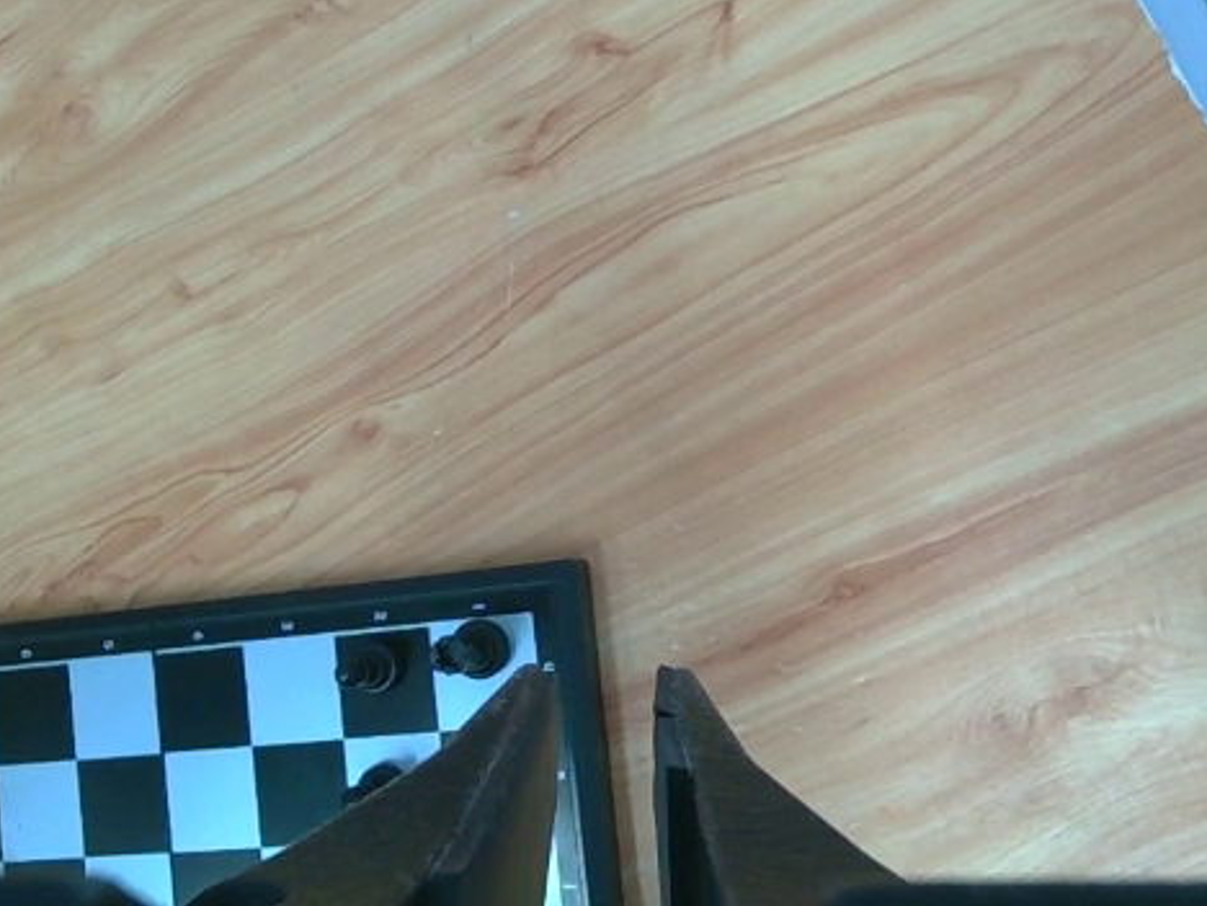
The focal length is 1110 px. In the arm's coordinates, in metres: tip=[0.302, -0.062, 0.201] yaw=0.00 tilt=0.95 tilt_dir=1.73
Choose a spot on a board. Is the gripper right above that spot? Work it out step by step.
Board: pixel (176, 736)
Going straight down, the gripper lands at: (763, 655)
Error right in the picture ≈ -0.185 m
Error up in the picture ≈ -0.026 m
Picture right, in the arm's axes = (cos(yaw), sin(yaw)) = (cos(0.00), sin(0.00)) = (1.000, 0.000)
Picture up, in the arm's axes = (-sin(yaw), cos(yaw)) = (0.000, 1.000)
Move = error right × picture right + error up × picture up = -0.185 × (1.000, 0.000) + (-0.026) × (0.000, 1.000) = (-0.185, -0.026) m
Goal = tip + move = (0.302, -0.062) + (-0.185, -0.026) = (0.117, -0.088) m
Distance to move = √((-0.185)² + (-0.026)²) = 0.187 m
Lined up (within 0.02 m)? 0.187 ≥ 0.02, so no
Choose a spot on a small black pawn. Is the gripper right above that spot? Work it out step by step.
Small black pawn: pixel (470, 656)
Going straight down, the gripper lands at: (763, 655)
Error right in the picture ≈ -0.080 m
Error up in the picture ≈ 0.000 m
Picture right, in the arm's axes = (cos(yaw), sin(yaw)) = (cos(0.00), sin(0.00)) = (1.000, 0.000)
Picture up, in the arm's axes = (-sin(yaw), cos(yaw)) = (0.000, 1.000)
Move = error right × picture right + error up × picture up = -0.080 × (1.000, 0.000) + 0.000 × (0.000, 1.000) = (-0.080, 0.000) m
Goal = tip + move = (0.302, -0.062) + (-0.080, 0.000) = (0.222, -0.062) m
Distance to move = √((-0.080)² + 0.000²) = 0.080 m
Lined up (within 0.02 m)? 0.080 ≥ 0.02, so no
